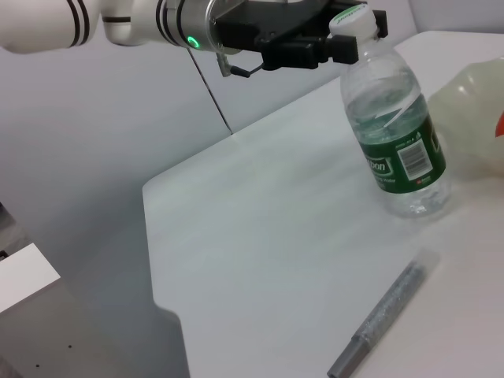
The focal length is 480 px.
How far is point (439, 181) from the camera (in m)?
0.407
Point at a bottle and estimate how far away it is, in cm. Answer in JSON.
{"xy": [386, 105], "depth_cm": 38.6}
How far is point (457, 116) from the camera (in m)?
0.485
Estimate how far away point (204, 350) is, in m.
0.395
